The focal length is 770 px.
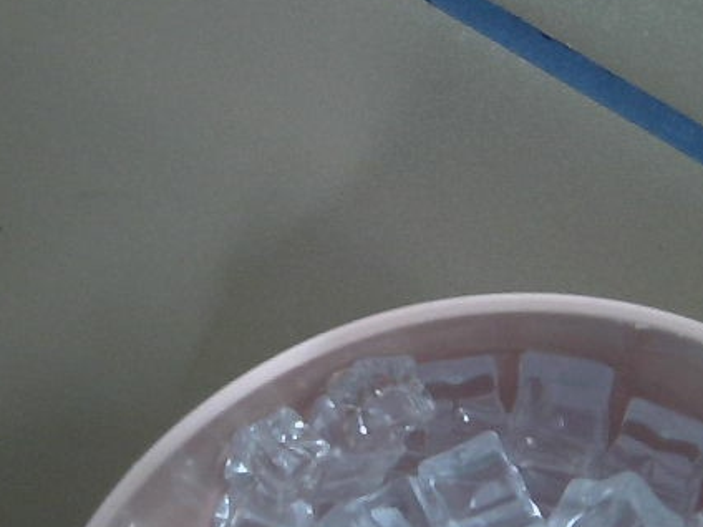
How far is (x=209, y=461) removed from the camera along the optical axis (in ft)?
0.603

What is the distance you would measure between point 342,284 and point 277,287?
0.067 ft

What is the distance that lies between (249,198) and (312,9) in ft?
0.202

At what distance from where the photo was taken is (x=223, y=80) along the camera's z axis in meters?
0.242

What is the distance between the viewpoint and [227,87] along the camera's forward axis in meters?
0.242

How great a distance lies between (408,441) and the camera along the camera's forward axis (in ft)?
0.635

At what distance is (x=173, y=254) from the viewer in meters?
0.241

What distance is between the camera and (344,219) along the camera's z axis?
242 mm

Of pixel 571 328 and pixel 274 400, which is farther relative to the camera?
pixel 274 400

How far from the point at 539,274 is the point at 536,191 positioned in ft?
0.085

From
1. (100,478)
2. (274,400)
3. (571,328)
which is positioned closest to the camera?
(571,328)

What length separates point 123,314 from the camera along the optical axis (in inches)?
9.47

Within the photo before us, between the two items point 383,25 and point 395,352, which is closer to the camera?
point 395,352

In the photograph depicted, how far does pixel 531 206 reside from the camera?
0.795ft

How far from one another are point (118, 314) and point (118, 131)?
0.188 feet

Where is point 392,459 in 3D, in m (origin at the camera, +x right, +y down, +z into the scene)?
(0.010, 0.050, 0.193)

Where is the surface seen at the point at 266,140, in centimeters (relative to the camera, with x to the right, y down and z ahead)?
(-2.7, -3.9, 24.2)

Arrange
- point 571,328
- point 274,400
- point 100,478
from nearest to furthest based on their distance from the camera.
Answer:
point 571,328 < point 274,400 < point 100,478

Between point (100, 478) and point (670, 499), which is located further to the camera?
point (100, 478)

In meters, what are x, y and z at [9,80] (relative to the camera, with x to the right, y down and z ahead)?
(-0.107, -0.057, 0.241)

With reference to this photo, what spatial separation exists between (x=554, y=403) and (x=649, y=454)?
0.027m

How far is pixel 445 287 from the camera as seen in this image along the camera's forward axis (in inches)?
9.53

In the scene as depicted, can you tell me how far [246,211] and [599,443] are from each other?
0.124 meters
